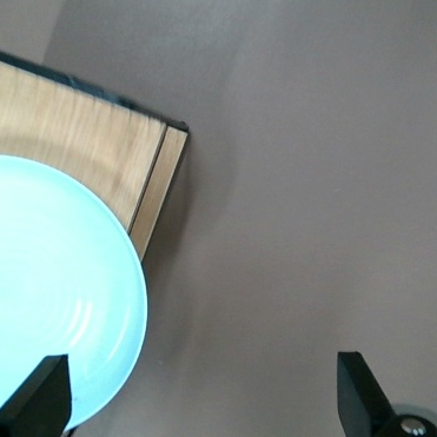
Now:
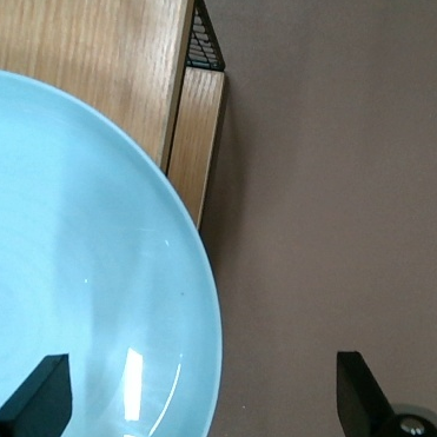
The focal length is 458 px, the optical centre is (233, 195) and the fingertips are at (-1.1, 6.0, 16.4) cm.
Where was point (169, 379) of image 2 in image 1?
[114, 341]
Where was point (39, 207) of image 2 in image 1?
[58, 238]
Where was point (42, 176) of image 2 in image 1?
[61, 221]
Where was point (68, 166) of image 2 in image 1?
[77, 219]
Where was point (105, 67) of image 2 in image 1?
[106, 165]
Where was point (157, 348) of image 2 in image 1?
[110, 323]
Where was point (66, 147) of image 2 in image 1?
[77, 210]
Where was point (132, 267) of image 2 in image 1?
[104, 281]
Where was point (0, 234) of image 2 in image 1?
[31, 248]
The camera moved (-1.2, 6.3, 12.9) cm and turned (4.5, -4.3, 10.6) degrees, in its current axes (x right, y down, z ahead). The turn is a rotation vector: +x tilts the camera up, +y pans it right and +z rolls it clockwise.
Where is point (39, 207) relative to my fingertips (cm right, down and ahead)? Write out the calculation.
In image 1: (58, 238)
Lens distortion: small
Corrected for the turn = (58, 238) rotated by (-4.5, 4.3, -10.6) degrees = (108, 301)
Disparity in y = 301 − 207 = 94 px
Pixels from centre = 301 − 195 = 106 px
Depth = (focal length × move down − pixels from centre × move ahead) / disparity = (458 × 6.3 − 106 × 12.9) / 94 = (2885.4 − 1367.4) / 94 = 1518 / 94 = 16.1 cm
Right of the camera = (x − centre x) × depth / focal length = (39 − 233) × 16.1 / 458 = -6.8 cm
Down from the camera = (y − centre y) × depth / focal length = (207 − 195) × 16.1 / 458 = 0.4 cm
Offset = (right, down, depth) − fingertips = (-6.8, 0.4, 16.1) − (-1.1, 6.0, 16.4) = (-5.7, -5.6, -0.3) cm
Between the fingers? no
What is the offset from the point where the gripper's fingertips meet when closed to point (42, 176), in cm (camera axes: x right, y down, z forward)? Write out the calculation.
In image 1: (61, 221)
Lens distortion: small
Corrected for the turn = (61, 221) rotated by (-4.5, 4.3, -10.6) degrees = (108, 284)
Disparity in y = 284 − 176 = 108 px
Pixels from centre = 284 − 195 = 89 px
Depth = (focal length × move down − pixels from centre × move ahead) / disparity = (458 × 6.3 − 89 × 12.9) / 108 = (2885.4 − 1148.1) / 108 = 1737.3 / 108 = 16.1 cm
Right of the camera = (x − centre x) × depth / focal length = (42 − 233) × 16.1 / 458 = -6.7 cm
Down from the camera = (y − centre y) × depth / focal length = (176 − 195) × 16.1 / 458 = -0.7 cm
Offset = (right, down, depth) − fingertips = (-6.7, -0.7, 16.1) − (-1.1, 6.0, 16.4) = (-5.6, -6.7, -0.3) cm
Between the fingers? no
